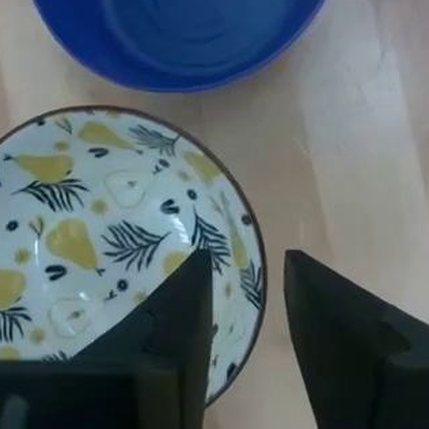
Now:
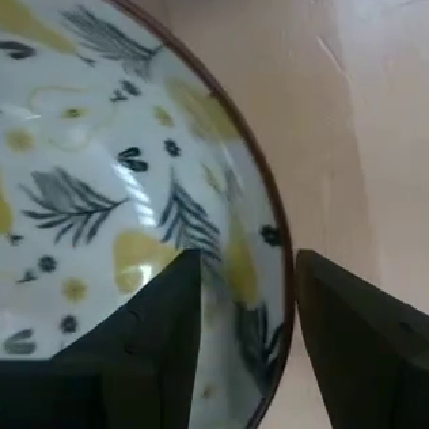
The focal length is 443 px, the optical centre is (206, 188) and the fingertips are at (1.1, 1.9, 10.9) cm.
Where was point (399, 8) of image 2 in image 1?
[344, 121]
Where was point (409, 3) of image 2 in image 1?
[349, 118]
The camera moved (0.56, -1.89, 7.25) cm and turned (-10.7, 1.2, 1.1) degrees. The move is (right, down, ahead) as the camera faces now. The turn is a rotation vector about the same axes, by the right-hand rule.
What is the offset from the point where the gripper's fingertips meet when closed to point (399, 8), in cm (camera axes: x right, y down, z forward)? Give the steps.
Match in image 1: (344, 121)
Lens distortion: small
Corrected for the turn = (344, 121) rotated by (10.7, -1.2, -1.1) degrees = (338, 31)
Disparity in x = 338 - 399 = -61 px
Pixels from centre = 338 - 206 = 132 px
Depth = (focal length * move right - pixels from centre * move ahead) / disparity = (443 * 0.56 - 132 * 7.25) / (-61) = (248.08 - 957) / (-61) = -708.92 / (-61) = 11.6 cm
Right of the camera = (x - centre x) * depth / focal length = (399 - 206) * 11.6 / 443 = 5.1 cm
Down from the camera = (y - centre y) * depth / focal length = (8 - 188) * 11.6 / 443 = -4.7 cm
From the fingertips = (right, down, depth) - fingertips = (5.1, -4.7, 11.6) - (1.1, 1.9, 10.9) = (4.0, -6.6, 0.7) cm
Between the fingers? no
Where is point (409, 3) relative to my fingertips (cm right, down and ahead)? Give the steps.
Match in image 1: (349, 118)
Lens distortion: small
Corrected for the turn = (349, 118) rotated by (10.7, -1.2, -1.1) degrees = (343, 28)
Disparity in x = 343 - 409 = -66 px
Pixels from centre = 343 - 206 = 137 px
Depth = (focal length * move right - pixels from centre * move ahead) / disparity = (443 * 0.56 - 137 * 7.25) / (-66) = (248.08 - 993.25) / (-66) = -745.17 / (-66) = 11.3 cm
Right of the camera = (x - centre x) * depth / focal length = (409 - 206) * 11.3 / 443 = 5.2 cm
Down from the camera = (y - centre y) * depth / focal length = (3 - 188) * 11.3 / 443 = -4.7 cm
From the fingertips = (right, down, depth) - fingertips = (5.2, -4.7, 11.3) - (1.1, 1.9, 10.9) = (4.1, -6.6, 0.4) cm
Between the fingers? no
